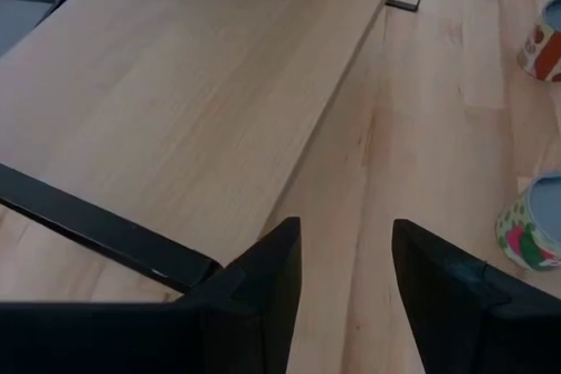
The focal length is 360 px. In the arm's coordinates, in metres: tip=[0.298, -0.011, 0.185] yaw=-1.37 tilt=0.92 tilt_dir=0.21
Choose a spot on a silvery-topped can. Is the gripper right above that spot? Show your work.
Silvery-topped can: pixel (558, 227)
Spot straight below the gripper: (340, 340)
Gap right in the image ~ 0.157 m
Gap up in the image ~ 0.065 m
Image right, in the arm's axes = (cos(yaw), sin(yaw)) = (cos(-1.37), sin(-1.37)) = (0.199, -0.980)
Image up, in the arm's axes = (-sin(yaw), cos(yaw)) = (0.980, 0.199)
Move = gap right * image right + gap up * image up = 0.157 * (0.199, -0.980) + 0.065 * (0.980, 0.199) = (0.095, -0.141) m
Goal = tip + move = (0.298, -0.011) + (0.095, -0.141) = (0.393, -0.152) m
Distance to move = sqrt(0.095**2 + (-0.141)**2) = 0.170 m
Lined up (within 0.02 m)? 0.170 >= 0.02, so no
